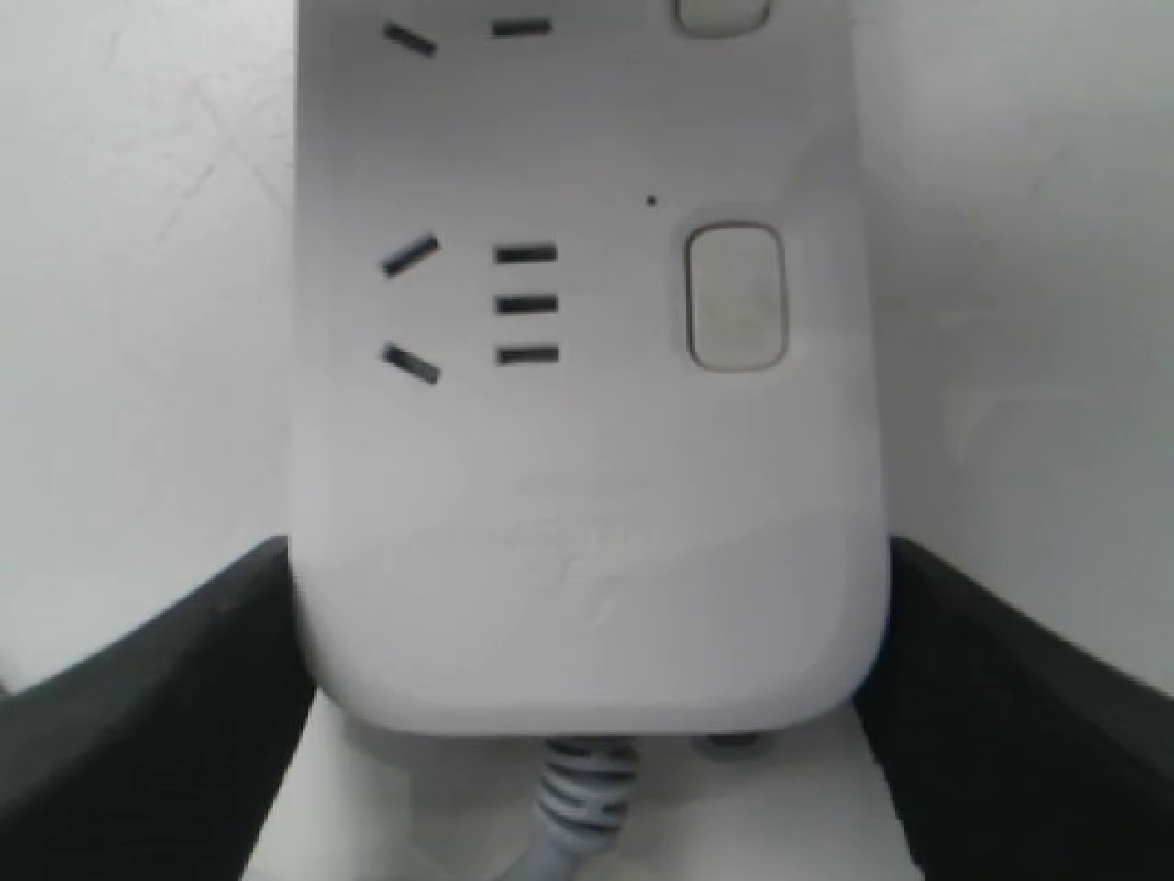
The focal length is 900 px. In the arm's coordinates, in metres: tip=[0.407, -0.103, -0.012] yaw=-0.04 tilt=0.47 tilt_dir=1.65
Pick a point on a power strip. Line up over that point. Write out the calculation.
Power strip: at (587, 459)
Where the gripper would land: (596, 640)
Gap right in the picture: about 0.000 m
Gap up in the picture: about 0.023 m
Picture right, in the arm's axes = (cos(yaw), sin(yaw)) = (cos(-0.04), sin(-0.04)) = (0.999, -0.040)
Picture up, in the arm's axes = (-sin(yaw), cos(yaw)) = (0.040, 0.999)
Move = gap right * picture right + gap up * picture up = 0.000 * (0.999, -0.040) + 0.023 * (0.040, 0.999) = (0.001, 0.023) m
Target = tip + move = (0.407, -0.103) + (0.001, 0.023) = (0.408, -0.080) m
Distance to move = sqrt(0.001^2 + 0.023^2) = 0.023 m
Lined up before the move (within 0.02 m)? 0.023 >= 0.02, so no
